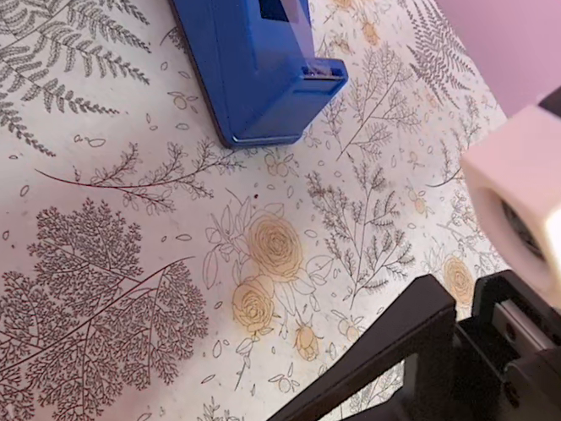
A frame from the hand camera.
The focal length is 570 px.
From this vantage point, how far off is the surface at (127, 344)? [centimetres] Just the number.
26.6
camera to the surface at (518, 245) distance pls
[centimetres] Just the number.
12.4
Which sits in front relative to the camera, the surface at (93, 183) or the surface at (209, 10)?
surface at (93, 183)
